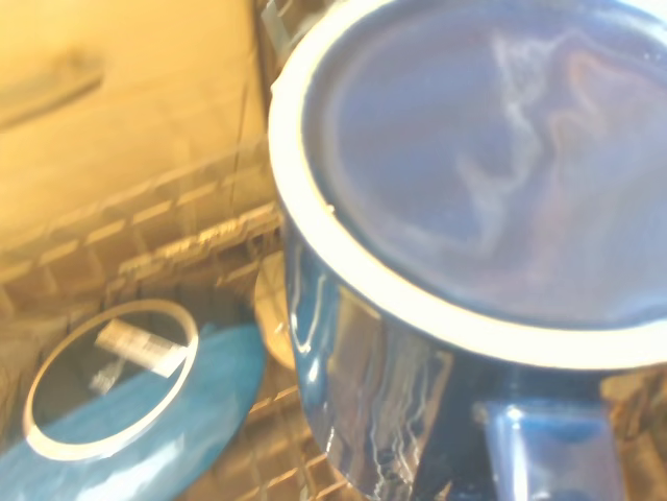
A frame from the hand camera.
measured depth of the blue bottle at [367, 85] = no blue bottle visible
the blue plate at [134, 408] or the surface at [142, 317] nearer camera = the blue plate at [134, 408]
